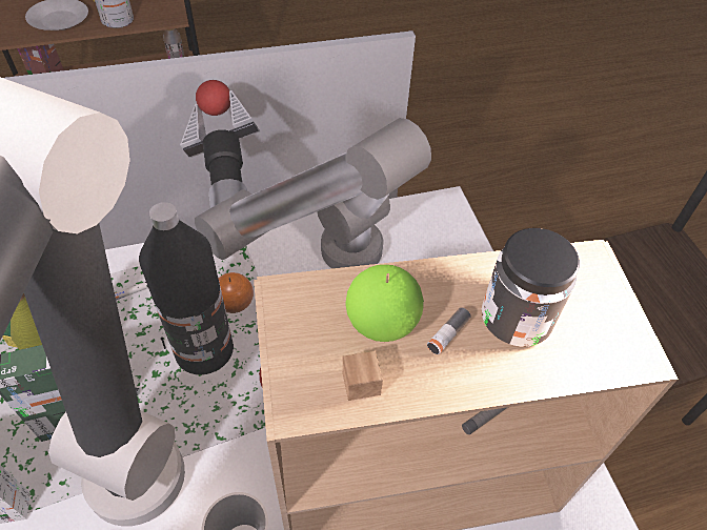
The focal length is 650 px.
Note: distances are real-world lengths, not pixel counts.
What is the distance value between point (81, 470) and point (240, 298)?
1.121 ft

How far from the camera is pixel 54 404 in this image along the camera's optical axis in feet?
2.782

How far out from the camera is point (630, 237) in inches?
67.51

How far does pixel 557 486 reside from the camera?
0.848 m

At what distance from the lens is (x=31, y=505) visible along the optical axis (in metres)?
0.859

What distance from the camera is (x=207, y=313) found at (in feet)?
2.862

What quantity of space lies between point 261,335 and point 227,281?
0.447 meters

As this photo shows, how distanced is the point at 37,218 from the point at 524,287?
0.365 meters

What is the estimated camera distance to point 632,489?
175.4 cm

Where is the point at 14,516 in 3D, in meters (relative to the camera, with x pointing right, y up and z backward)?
(-0.423, -0.315, -0.834)

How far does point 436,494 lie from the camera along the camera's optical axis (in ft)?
2.855

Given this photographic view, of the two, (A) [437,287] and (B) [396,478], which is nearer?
(A) [437,287]

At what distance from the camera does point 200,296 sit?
2.742 ft

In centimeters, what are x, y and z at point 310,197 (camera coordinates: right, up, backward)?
(-6.1, 9.8, -93.9)

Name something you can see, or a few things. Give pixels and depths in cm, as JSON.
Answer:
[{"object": "battery", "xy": [448, 330], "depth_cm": 57.3}, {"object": "jar", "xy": [529, 286], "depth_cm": 51.2}, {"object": "bottle", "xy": [186, 292], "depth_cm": 81.7}, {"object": "block", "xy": [362, 375], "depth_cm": 52.8}]

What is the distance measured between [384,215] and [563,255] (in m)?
0.543

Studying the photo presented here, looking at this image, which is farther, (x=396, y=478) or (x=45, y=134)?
(x=396, y=478)

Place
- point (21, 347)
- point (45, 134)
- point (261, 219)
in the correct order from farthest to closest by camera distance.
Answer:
point (261, 219) → point (21, 347) → point (45, 134)
